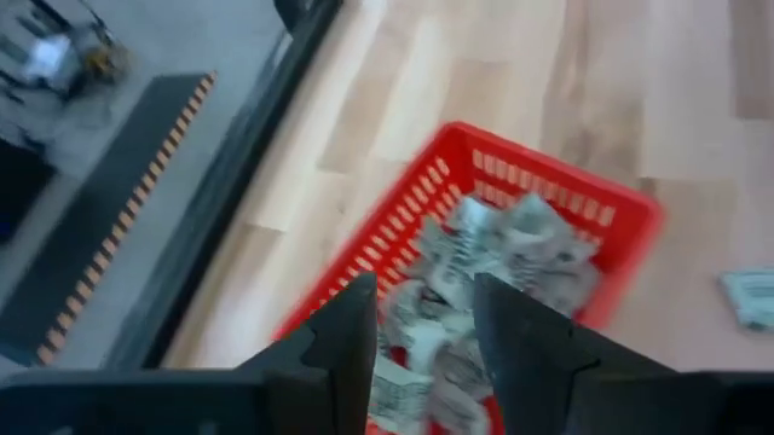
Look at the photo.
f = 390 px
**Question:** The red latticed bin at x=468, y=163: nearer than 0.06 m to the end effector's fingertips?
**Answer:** No.

